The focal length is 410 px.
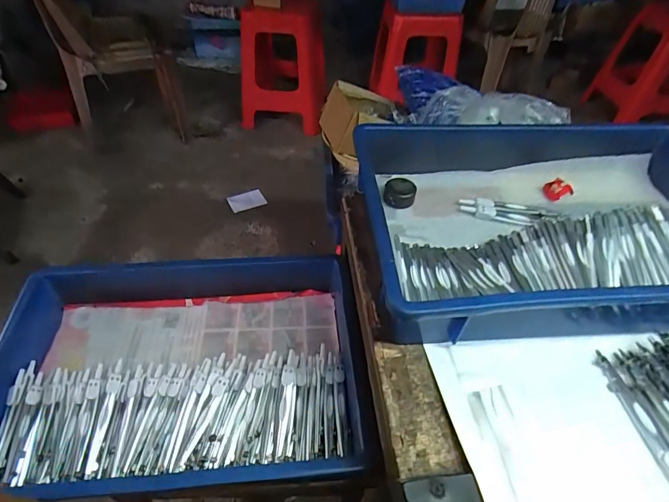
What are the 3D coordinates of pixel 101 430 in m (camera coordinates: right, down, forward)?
(-0.271, 0.209, 0.463)

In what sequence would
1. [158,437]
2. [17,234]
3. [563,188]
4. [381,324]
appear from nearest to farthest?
1. [381,324]
2. [158,437]
3. [563,188]
4. [17,234]

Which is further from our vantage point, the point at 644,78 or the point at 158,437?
the point at 644,78

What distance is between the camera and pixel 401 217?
488 millimetres

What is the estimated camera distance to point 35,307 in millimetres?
564

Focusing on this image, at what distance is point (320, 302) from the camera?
2.006 feet

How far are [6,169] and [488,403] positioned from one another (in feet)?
7.866

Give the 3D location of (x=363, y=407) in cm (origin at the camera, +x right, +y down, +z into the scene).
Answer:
(3.5, 18.8, 48.5)

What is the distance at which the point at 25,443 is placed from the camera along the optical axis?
1.490ft

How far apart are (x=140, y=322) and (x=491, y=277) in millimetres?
486

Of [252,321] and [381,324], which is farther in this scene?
[252,321]

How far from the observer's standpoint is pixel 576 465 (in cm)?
31.1

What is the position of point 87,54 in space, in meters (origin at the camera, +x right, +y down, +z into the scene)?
(-1.256, -0.997, 2.043)

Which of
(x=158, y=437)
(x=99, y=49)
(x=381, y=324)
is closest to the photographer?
(x=381, y=324)

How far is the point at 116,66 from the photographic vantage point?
6.249ft

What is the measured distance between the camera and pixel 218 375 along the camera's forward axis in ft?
1.589

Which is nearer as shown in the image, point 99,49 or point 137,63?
point 137,63

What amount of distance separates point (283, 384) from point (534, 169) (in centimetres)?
41.5

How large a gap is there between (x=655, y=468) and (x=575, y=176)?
0.350 meters

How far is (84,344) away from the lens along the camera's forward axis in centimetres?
56.2

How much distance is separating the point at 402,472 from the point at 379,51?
1.366 metres

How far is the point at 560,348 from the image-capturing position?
1.223 feet

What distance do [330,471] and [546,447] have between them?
0.640ft
